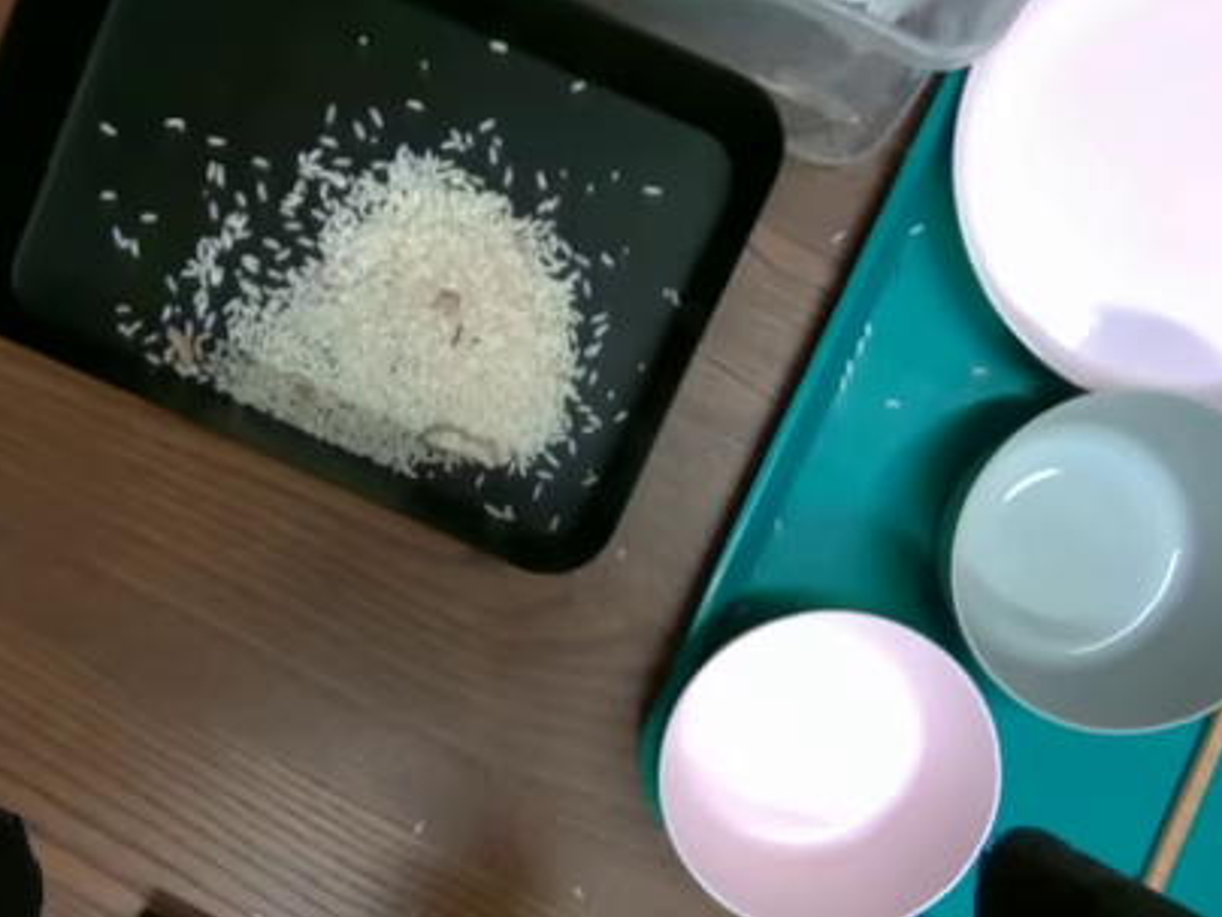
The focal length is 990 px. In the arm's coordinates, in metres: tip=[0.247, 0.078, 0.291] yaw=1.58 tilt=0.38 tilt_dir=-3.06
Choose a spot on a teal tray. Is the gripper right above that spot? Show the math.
Teal tray: pixel (927, 382)
Spot straight below the gripper: (530, 548)
Error right in the image ~ 0.151 m
Error up in the image ~ 0.066 m
Image right, in the arm's axes = (cos(yaw), sin(yaw)) = (cos(1.58), sin(1.58)) = (-0.009, 1.000)
Image up, in the arm's axes = (-sin(yaw), cos(yaw)) = (-1.000, -0.009)
Move = error right * image right + error up * image up = 0.151 * (-0.009, 1.000) + 0.066 * (-1.000, -0.009) = (-0.067, 0.150) m
New position = tip + move = (0.247, 0.078) + (-0.067, 0.150) = (0.180, 0.228) m
Length of the move = sqrt((-0.067)**2 + 0.150**2) = 0.164 m
Lined up (within 0.02 m)? 0.164 >= 0.02, so no
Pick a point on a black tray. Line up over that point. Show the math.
Black tray: pixel (134, 49)
Spot straight below the gripper: (530, 548)
Error right in the image ~ -0.154 m
Error up in the image ~ 0.189 m
Image right, in the arm's axes = (cos(yaw), sin(yaw)) = (cos(1.58), sin(1.58)) = (-0.009, 1.000)
Image up, in the arm's axes = (-sin(yaw), cos(yaw)) = (-1.000, -0.009)
Move = error right * image right + error up * image up = -0.154 * (-0.009, 1.000) + 0.189 * (-1.000, -0.009) = (-0.188, -0.156) m
New position = tip + move = (0.247, 0.078) + (-0.188, -0.156) = (0.059, -0.078) m
Length of the move = sqrt((-0.188)**2 + (-0.156)**2) = 0.244 m
Lined up before moving (within 0.02 m)? 0.244 >= 0.02, so no
